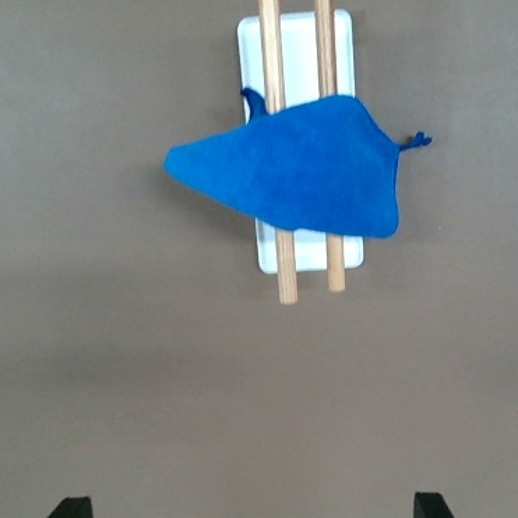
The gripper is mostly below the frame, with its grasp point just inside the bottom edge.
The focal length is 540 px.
Prompt: To point directly at the towel at [293, 168], which way does the arm need to shift in the wrist camera view, upward or downward?
Response: Up, in the camera frame.

Prompt: How far past the fingertips, in the pointing direction, is the towel at [293, 168]?
Response: Approximately 23.7 cm.

Prompt: so is the towel at [293, 168] left of the tool tip or what
Yes or no?
Response: No.

